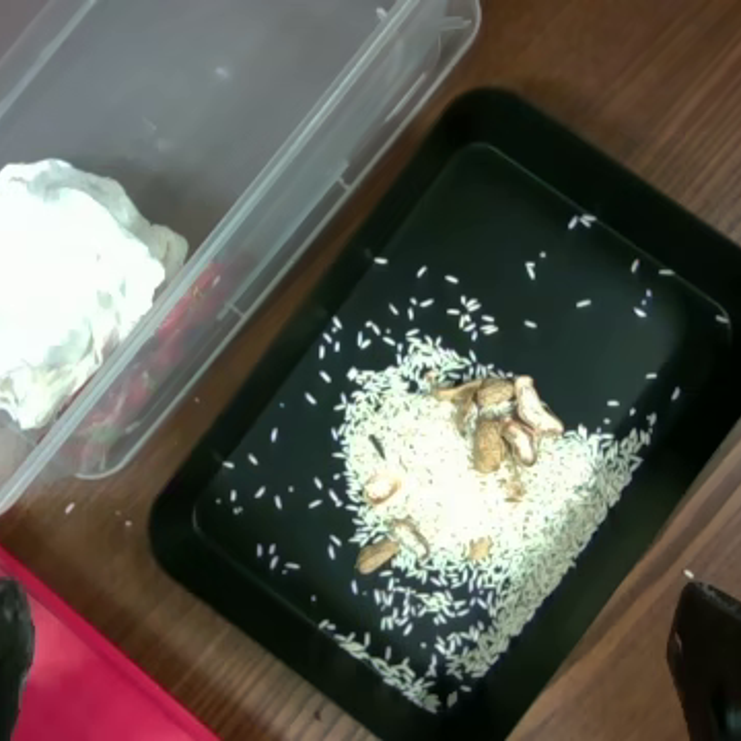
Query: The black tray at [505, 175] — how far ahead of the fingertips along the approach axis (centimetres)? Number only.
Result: 27.6
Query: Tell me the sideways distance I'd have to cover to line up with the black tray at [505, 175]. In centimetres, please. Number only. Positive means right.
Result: +7.7
